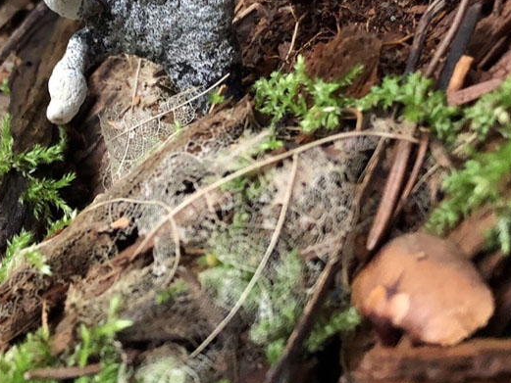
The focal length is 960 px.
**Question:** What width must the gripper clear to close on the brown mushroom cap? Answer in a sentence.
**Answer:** To fit around the brown mushroom cap, the fingers should spread 21 mm.

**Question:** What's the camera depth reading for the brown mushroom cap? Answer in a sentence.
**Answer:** The camera sees the brown mushroom cap at a depth of 146 mm.

